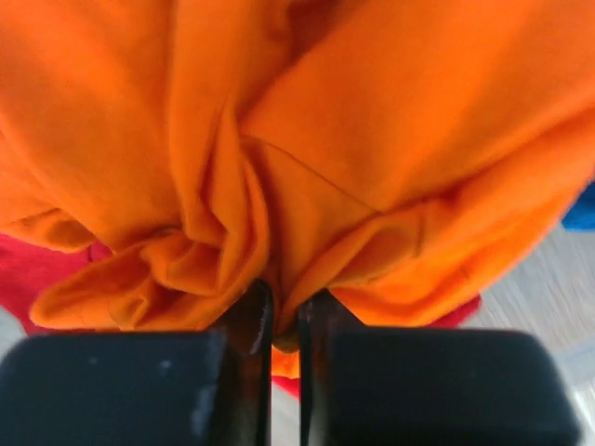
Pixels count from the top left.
Give the straight-line distance between the orange cloth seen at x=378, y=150 and the tool tip. No need to be exact.
7 cm

